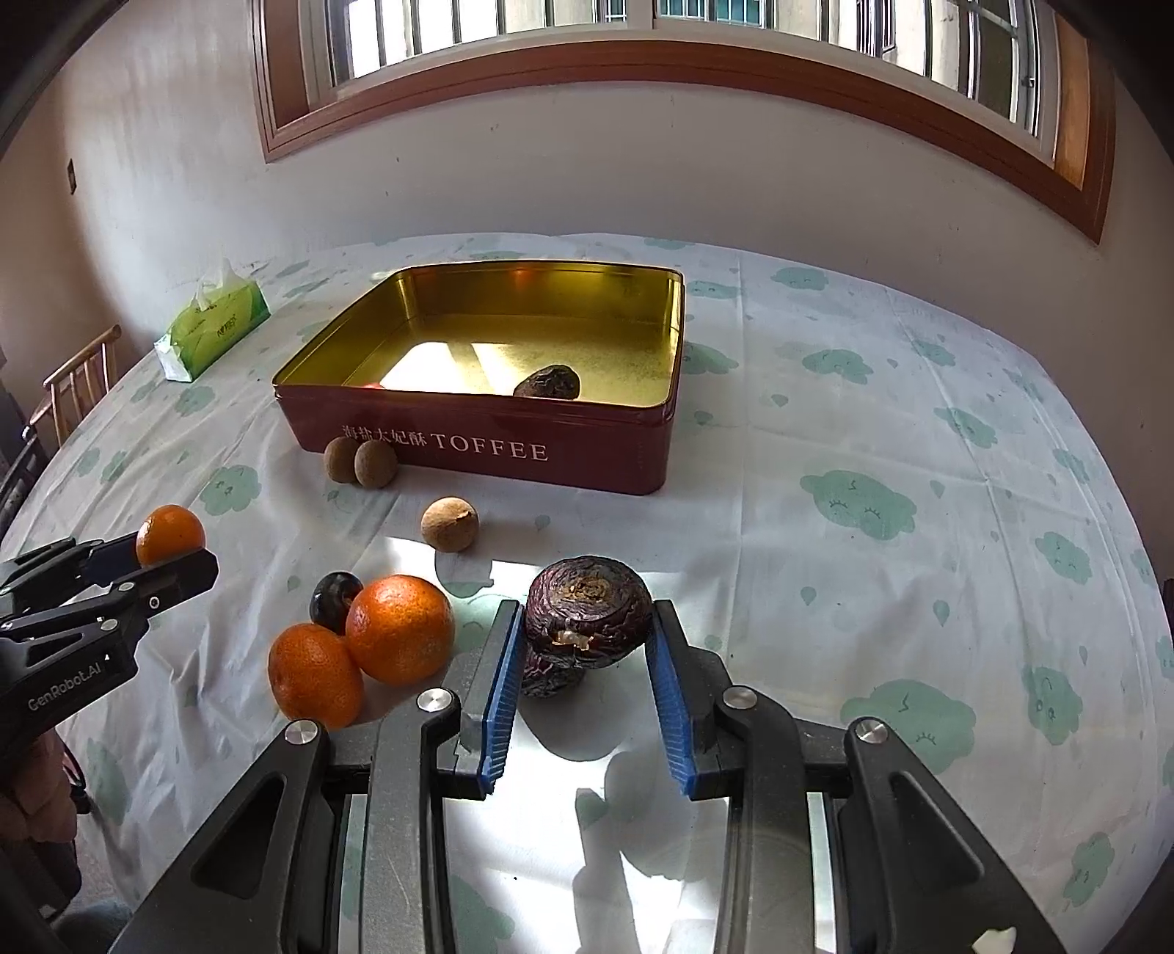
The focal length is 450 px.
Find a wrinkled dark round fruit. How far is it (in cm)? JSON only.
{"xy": [588, 607], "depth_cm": 10.8}
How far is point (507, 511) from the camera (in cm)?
21.2
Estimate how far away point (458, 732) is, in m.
0.074
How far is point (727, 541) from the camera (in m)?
0.198
